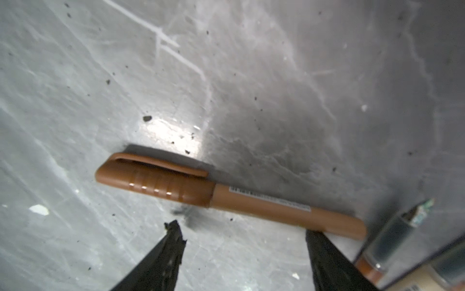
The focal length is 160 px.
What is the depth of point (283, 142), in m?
0.078
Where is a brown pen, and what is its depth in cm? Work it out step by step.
Position in the image: (146, 175)
Opposite edges: (102, 164), (365, 228)
Apparent size = √((365 − 102)² + (228 − 164)²) = 271 px
Actual size ≈ 13.6 cm
Depth = focal length × actual size / apparent size = 160 × 13.6 / 271 = 8.0 cm
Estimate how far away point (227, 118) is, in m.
0.076
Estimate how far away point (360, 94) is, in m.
0.068
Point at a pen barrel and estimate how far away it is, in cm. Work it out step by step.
Position in the image: (126, 174)
Opposite edges: (99, 167), (212, 194)
Apparent size = √((212 − 99)² + (194 − 167)²) = 116 px
Actual size ≈ 5.6 cm
Depth = focal length × actual size / apparent size = 160 × 5.6 / 116 = 7.7 cm
